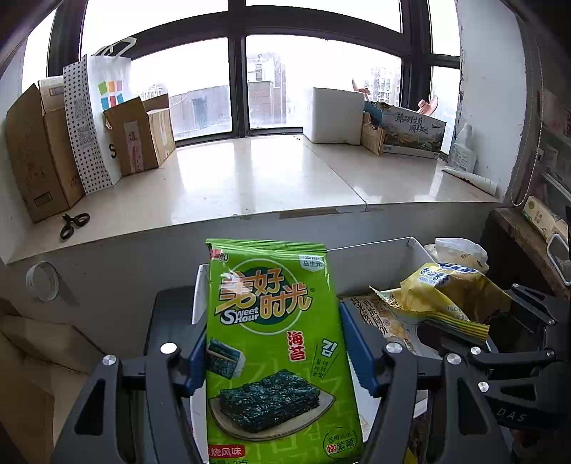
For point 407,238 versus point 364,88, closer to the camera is point 407,238.
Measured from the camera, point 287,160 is 48.6 cm away.
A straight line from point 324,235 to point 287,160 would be 23.8 cm long.
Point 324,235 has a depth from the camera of 34.6 cm.
